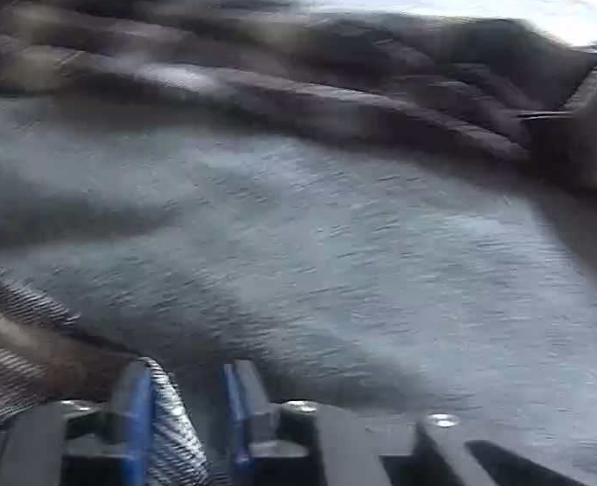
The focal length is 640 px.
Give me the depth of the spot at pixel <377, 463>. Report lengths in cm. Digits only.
8.1
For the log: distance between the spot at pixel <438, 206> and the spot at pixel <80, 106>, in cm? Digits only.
15.0
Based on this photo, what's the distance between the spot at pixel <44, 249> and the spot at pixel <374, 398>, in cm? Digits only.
11.2
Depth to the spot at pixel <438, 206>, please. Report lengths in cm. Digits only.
24.2
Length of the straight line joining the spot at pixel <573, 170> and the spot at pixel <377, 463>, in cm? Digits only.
21.7
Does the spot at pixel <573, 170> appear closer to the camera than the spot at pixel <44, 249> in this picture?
No.
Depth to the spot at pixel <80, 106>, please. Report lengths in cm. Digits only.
25.5
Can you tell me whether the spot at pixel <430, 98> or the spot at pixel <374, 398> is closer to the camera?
spot at pixel <374, 398>
